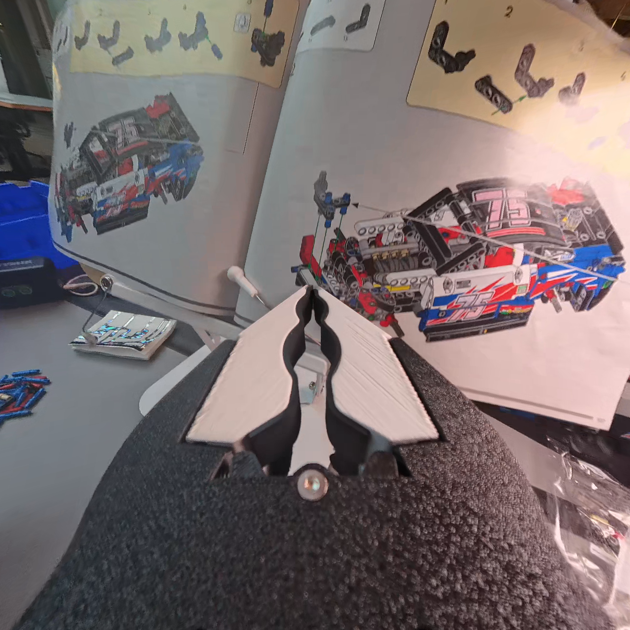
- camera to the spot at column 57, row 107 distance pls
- Its depth is about 22.0 cm.
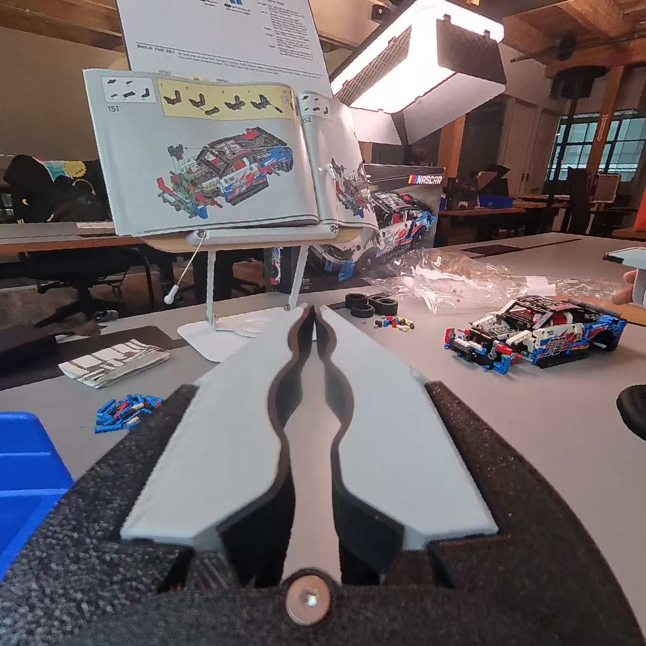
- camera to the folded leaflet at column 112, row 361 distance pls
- Its depth is about 49.3 cm.
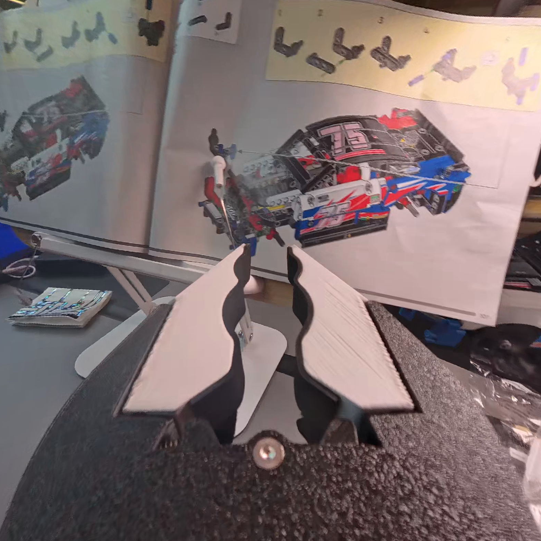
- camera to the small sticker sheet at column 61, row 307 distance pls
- Its depth is about 40.2 cm.
